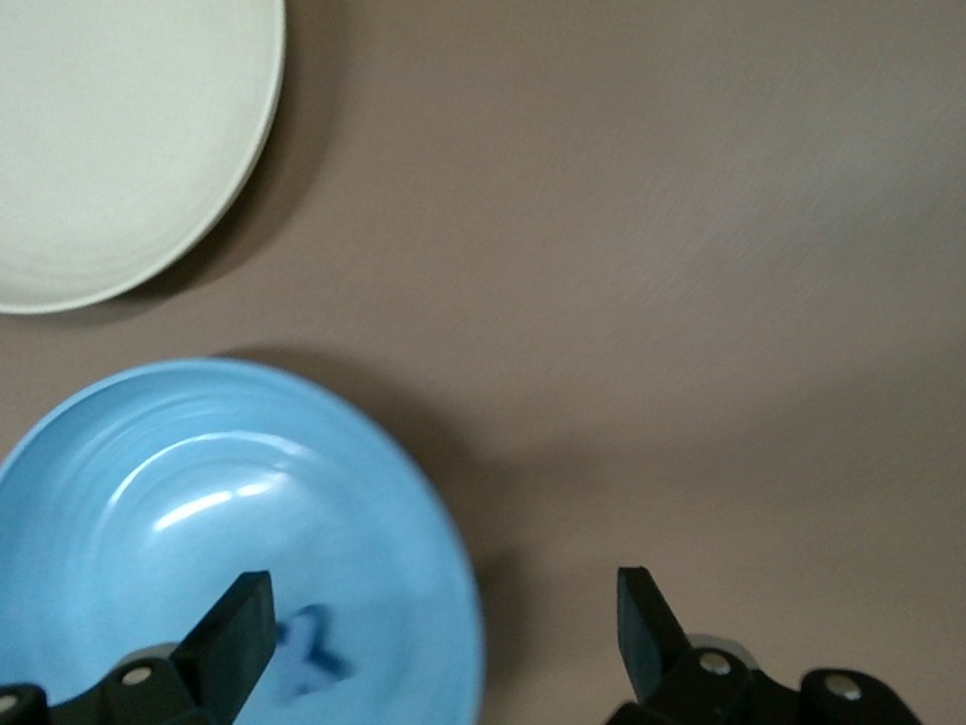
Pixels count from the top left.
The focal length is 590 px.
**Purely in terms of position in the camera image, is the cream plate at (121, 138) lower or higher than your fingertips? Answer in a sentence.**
The cream plate at (121, 138) is higher in the camera image.

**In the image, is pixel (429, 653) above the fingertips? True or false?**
False.

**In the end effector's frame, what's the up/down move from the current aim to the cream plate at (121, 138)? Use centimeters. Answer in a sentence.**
The up/down offset of the cream plate at (121, 138) from the tool axis, in the tool frame, is 13.9 cm up.

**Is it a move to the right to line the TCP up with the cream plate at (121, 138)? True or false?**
False.

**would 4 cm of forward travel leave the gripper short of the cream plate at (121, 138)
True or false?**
True.

